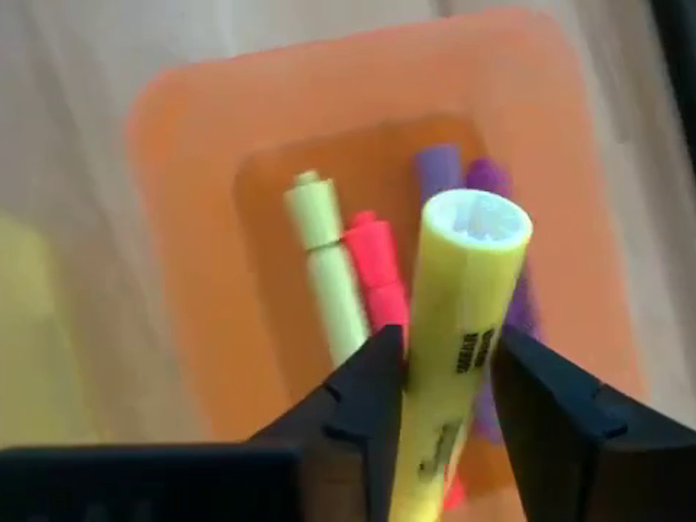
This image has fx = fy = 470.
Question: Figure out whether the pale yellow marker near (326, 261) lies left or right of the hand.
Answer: left

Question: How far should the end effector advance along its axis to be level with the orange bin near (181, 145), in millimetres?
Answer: about 91 millimetres

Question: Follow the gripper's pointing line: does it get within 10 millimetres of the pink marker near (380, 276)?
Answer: no

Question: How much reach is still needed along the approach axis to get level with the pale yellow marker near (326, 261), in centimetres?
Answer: about 6.4 centimetres

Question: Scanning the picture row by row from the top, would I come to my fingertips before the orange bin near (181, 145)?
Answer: no

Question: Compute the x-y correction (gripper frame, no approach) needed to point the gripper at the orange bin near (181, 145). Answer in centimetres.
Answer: left 9.7 centimetres, then up 3.4 centimetres

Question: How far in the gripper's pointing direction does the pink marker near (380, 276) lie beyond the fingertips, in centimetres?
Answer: about 6.1 centimetres

